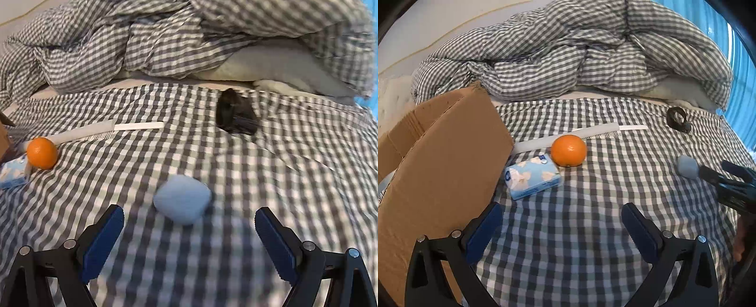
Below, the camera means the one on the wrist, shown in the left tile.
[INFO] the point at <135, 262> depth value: 5.2 inches
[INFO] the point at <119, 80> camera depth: 17.0 inches
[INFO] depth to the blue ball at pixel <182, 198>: 6.4 inches
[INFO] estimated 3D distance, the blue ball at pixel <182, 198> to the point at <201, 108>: 6.7 inches
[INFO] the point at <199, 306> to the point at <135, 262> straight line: 2.6 inches
